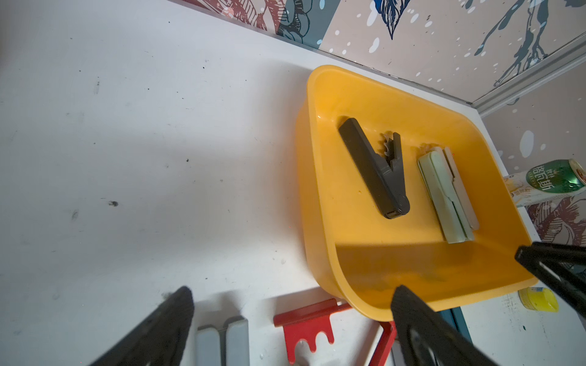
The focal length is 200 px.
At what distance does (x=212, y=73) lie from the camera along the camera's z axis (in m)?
0.256

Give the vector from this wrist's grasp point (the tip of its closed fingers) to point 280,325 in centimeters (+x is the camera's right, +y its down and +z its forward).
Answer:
(-0.9, 6.8, 8.2)

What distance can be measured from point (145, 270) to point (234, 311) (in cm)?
7.9

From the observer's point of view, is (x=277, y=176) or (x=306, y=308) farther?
(x=277, y=176)

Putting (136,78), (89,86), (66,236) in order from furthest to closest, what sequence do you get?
(136,78) > (89,86) > (66,236)

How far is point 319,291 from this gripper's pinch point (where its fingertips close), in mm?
137

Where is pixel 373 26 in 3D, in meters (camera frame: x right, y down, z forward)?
(0.154, -0.268, 0.386)

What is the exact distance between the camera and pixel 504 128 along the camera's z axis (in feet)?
1.913

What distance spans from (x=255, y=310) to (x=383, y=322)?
0.142 m

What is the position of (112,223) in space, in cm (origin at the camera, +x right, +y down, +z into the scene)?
(-14.4, 3.3, 16.5)

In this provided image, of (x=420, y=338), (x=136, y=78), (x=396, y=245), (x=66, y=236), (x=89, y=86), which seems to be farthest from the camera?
(x=396, y=245)

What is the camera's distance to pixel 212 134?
22.7 cm

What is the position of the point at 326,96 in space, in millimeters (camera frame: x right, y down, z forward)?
(46, -101, 270)

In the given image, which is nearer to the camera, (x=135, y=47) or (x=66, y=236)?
(x=66, y=236)

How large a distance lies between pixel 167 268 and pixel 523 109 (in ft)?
2.806

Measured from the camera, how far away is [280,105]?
0.931ft

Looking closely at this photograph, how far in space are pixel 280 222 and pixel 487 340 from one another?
1.120ft

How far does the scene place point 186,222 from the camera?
0.614ft

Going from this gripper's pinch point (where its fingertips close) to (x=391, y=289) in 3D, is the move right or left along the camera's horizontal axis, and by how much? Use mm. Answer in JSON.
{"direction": "right", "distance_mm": 112}

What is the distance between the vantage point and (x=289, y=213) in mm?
232

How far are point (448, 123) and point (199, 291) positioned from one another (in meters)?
0.431

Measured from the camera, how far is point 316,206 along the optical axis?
0.582 feet

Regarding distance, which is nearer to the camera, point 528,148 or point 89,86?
point 89,86

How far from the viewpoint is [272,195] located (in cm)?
23.1

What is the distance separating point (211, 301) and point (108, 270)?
0.080 metres

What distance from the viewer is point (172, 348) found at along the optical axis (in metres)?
0.081

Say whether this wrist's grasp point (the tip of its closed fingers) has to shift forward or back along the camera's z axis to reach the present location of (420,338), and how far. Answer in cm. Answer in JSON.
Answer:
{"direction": "back", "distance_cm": 1.8}
